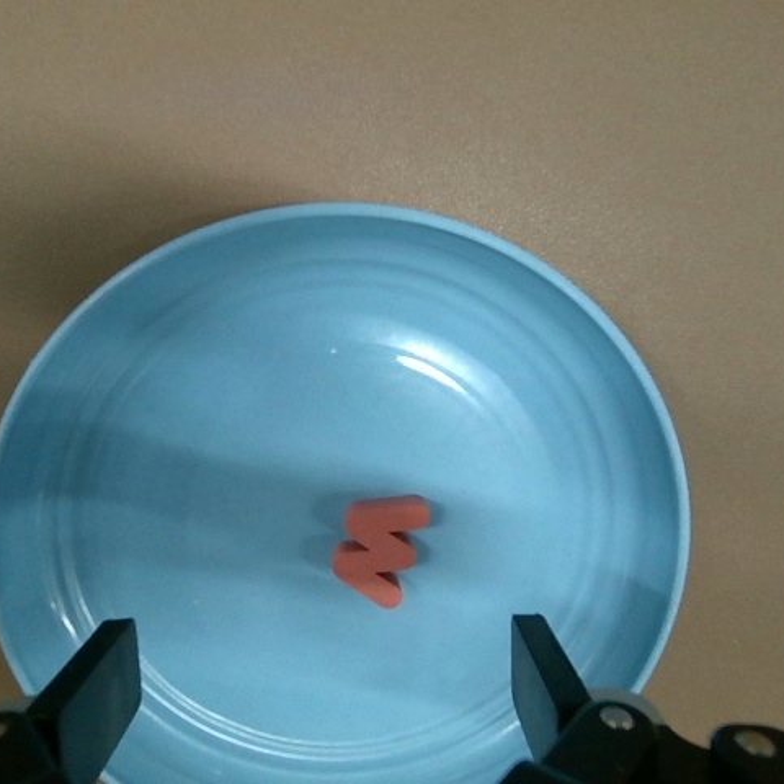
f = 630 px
the blue plate at (293, 363) lateral displacement relative to the gripper	left: 0.010 m
the blue plate at (293, 363) offset above or below gripper aim (wrist camera)	up: 0.066 m
jaw tips to the blue plate at (293, 363) forward along the gripper's pointing direction	0.026 m
